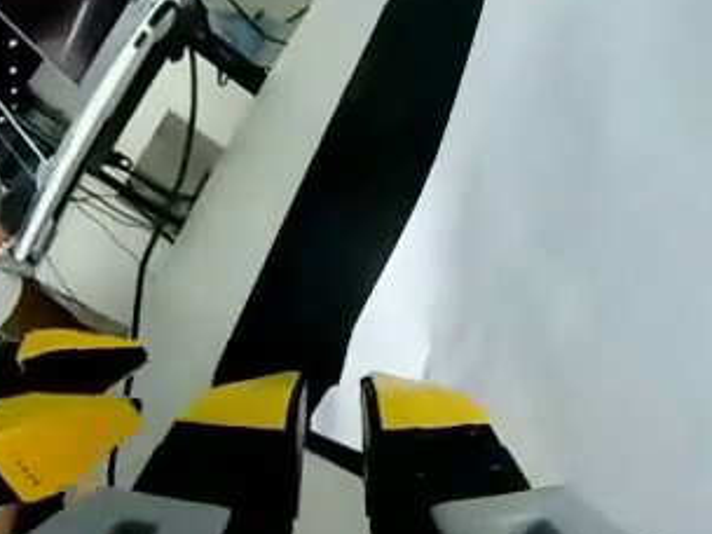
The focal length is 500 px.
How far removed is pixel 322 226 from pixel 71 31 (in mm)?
432

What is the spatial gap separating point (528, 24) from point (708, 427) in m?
0.18

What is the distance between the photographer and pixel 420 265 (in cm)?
18.2

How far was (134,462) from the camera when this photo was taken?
28.0cm

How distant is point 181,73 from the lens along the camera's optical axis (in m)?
1.75

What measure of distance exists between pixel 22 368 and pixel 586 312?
0.599 ft

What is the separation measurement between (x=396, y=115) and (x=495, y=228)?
111mm

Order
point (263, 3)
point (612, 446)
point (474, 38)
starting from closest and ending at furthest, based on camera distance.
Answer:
point (612, 446) → point (474, 38) → point (263, 3)

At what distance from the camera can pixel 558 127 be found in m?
0.16

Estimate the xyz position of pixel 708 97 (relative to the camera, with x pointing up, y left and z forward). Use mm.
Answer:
(42, -103, 110)

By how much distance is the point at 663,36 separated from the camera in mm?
130

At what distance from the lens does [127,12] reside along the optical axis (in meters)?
0.37

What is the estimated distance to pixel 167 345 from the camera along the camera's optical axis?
1.075 ft

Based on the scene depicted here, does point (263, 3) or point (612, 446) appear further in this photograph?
point (263, 3)

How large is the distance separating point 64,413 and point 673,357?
0.15 metres

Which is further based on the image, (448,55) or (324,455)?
(448,55)

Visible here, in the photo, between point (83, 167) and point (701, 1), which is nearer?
point (701, 1)

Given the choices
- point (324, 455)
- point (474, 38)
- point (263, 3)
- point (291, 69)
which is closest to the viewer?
point (324, 455)

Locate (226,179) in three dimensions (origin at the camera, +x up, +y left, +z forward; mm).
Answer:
(74, 112, 410)

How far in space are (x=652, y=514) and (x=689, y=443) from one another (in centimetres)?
1.7

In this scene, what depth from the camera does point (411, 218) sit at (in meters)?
0.20

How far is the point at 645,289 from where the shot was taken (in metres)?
0.11

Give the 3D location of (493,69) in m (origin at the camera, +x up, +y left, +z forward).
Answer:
(0.085, -0.062, 0.201)
